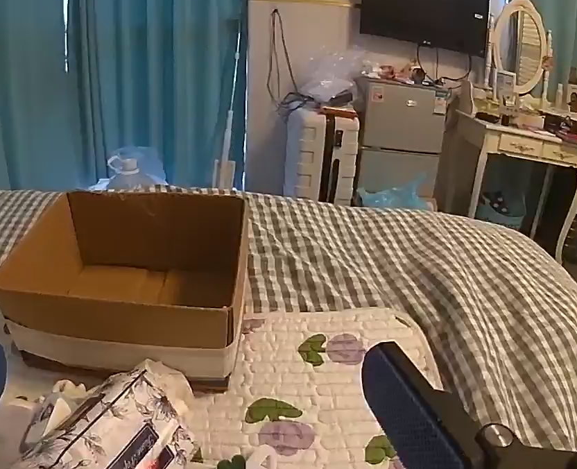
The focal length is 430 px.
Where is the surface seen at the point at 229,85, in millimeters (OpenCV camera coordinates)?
(-287, -780, 2139)

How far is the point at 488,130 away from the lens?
1800 mm

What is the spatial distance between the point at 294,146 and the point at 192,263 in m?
1.483

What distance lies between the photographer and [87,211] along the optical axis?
1.526 ft

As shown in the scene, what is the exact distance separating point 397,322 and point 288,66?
1.839 meters

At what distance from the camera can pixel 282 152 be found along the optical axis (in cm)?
224.7

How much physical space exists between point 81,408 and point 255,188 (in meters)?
2.105

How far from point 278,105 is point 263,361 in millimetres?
1896

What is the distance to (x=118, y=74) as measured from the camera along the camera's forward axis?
203.7 cm

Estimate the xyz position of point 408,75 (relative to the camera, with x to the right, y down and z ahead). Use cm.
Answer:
(59.5, -72.4, 187.5)

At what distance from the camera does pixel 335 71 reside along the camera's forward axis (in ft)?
6.060

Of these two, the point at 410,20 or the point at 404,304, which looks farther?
the point at 410,20

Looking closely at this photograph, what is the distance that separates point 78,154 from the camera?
6.892 ft

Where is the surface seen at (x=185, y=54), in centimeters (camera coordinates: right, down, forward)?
(-50.4, -93.8, 203.7)

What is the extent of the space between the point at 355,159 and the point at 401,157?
225mm

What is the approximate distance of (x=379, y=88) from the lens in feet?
5.752

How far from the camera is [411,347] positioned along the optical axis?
1.476ft

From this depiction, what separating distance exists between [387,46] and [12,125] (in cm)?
181.1

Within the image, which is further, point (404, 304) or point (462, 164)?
point (462, 164)

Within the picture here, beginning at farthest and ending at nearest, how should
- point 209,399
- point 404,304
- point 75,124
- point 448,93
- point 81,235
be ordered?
point 75,124
point 448,93
point 404,304
point 81,235
point 209,399

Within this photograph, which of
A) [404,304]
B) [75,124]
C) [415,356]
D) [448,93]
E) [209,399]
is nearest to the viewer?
[209,399]

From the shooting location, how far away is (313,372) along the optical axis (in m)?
0.411

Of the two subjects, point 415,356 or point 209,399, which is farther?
point 415,356
